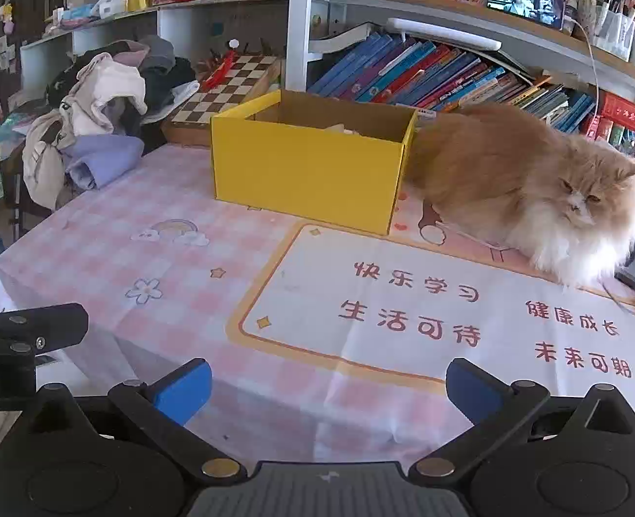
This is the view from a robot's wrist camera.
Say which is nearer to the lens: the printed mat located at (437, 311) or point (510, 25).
printed mat located at (437, 311)
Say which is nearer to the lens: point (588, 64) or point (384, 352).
point (384, 352)
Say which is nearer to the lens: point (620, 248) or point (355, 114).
point (620, 248)
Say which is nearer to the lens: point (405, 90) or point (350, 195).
point (350, 195)
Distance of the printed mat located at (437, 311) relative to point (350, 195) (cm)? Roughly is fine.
17
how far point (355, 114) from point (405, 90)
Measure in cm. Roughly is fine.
23
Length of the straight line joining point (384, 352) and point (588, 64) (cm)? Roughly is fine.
80
